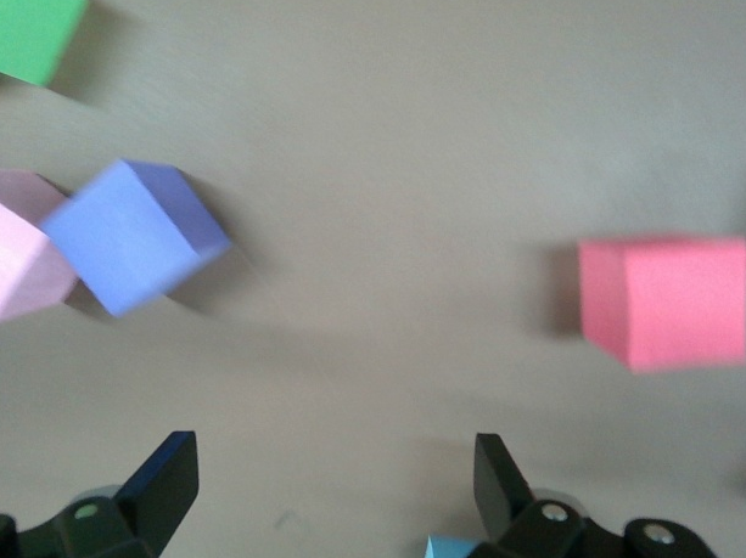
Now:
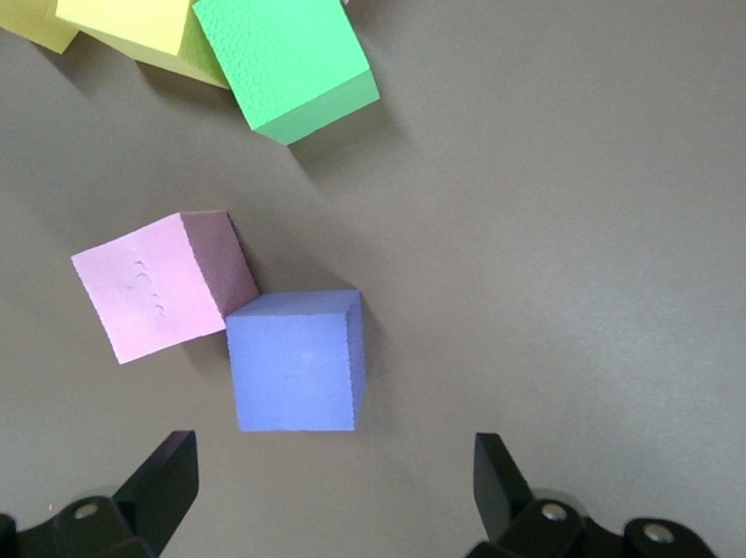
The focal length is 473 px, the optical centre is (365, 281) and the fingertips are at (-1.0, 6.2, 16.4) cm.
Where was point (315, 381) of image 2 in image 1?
[138, 230]
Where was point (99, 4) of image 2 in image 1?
out of view
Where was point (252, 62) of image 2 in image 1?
out of view
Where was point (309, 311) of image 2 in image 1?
[102, 180]
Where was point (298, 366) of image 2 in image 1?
[118, 227]
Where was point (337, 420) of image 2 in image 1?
[176, 251]
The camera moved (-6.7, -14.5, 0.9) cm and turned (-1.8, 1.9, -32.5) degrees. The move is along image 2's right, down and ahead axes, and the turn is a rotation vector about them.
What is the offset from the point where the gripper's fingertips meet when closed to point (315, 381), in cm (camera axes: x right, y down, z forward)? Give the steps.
Match in image 1: (138, 230)
Lens distortion: small
With the camera's turn undone = (138, 230) rotated by (1.8, -1.9, 32.5) degrees = (186, 94)
Disparity in y = 94 - 381 = -287 px
Pixels from centre = 94 - 281 = -187 px
Depth = (focal length * move down - pixels from centre * move ahead) / disparity = (473 * (-14.5) - (-187) * 0.9) / (-287) = (-6858.5 - (-168.3)) / (-287) = -6690.2 / (-287) = 23.3 cm
Right of the camera = (x - centre x) * depth / focal length = (315 - 365) * 23.3 / 473 = -2.5 cm
Down from the camera = (y - centre y) * depth / focal length = (381 - 281) * 23.3 / 473 = 4.9 cm
From the fingertips = (right, down, depth) - fingertips = (-2.5, 4.9, 23.3) - (-1.0, 6.2, 16.4) = (-1.5, -1.3, 6.9) cm
Between the fingers? no
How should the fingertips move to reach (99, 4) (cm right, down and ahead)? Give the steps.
Match in image 1: out of view, so can't triangulate
Depth ~ 21.2 cm
Right of the camera ~ -12.1 cm
Down from the camera ~ -12.6 cm
From the fingertips = (right, down, depth) - fingertips = (-12.1, -12.6, 21.2) - (-1.0, 6.2, 16.4) = (-11.1, -18.8, 4.8) cm
Between the fingers? no
